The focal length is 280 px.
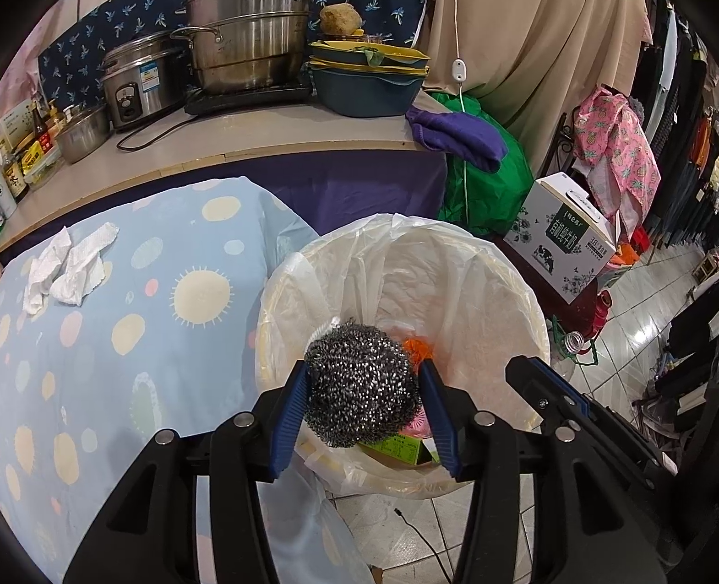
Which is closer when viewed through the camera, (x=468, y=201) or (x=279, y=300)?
(x=279, y=300)

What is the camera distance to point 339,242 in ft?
0.84

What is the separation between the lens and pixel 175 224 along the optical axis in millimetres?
293

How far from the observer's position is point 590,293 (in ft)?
2.11

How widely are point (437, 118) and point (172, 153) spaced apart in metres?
0.45

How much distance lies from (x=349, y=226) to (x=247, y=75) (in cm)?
47.4

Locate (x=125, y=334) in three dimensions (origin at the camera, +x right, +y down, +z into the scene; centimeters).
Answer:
(-23.1, 4.2, 20.5)

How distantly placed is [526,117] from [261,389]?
3.655ft

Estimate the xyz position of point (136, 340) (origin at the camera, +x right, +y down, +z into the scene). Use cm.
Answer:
(-21.3, 4.6, 20.4)

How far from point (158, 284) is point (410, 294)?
296mm

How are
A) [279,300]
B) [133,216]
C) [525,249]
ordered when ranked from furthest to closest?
[525,249] → [133,216] → [279,300]

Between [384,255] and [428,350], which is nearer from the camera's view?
[384,255]

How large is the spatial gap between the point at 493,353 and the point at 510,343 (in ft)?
0.11

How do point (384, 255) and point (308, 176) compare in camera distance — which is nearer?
point (384, 255)

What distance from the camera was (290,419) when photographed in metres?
0.08

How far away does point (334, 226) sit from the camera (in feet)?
2.07

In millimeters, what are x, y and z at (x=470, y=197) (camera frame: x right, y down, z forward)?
(276, -234, 635)

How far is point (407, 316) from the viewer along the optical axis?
382 millimetres

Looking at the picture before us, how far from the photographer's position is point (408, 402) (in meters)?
0.10

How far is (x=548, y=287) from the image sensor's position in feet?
2.11

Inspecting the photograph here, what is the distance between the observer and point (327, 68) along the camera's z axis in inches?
14.71

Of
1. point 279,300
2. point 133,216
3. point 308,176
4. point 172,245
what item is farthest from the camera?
point 308,176

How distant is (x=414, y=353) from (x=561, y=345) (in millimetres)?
487
